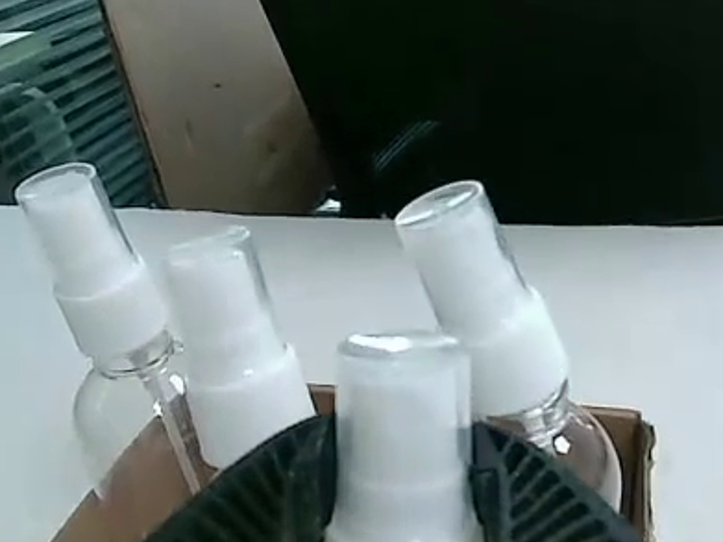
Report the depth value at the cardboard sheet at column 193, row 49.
117.6cm
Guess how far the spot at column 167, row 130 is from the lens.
118.2cm
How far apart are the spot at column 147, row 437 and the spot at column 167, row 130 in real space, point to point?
101.5cm
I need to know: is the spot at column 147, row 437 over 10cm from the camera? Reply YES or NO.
YES
